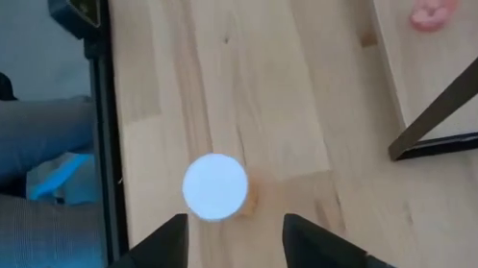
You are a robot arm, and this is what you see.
> How far should the jaws open to grab the white cap?
[1] 47 mm
[2] 93 mm
1
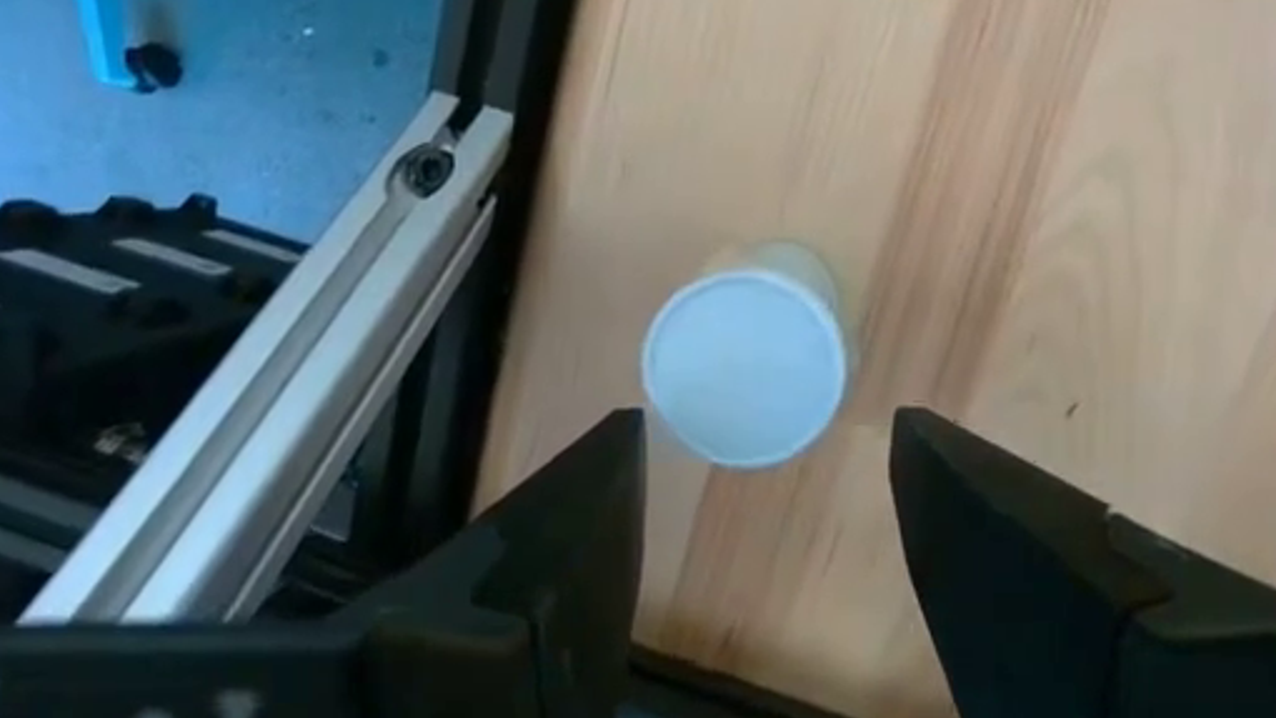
> How far should the jaws open to grab the bottle?
[1] 28 mm
[2] 14 mm
1
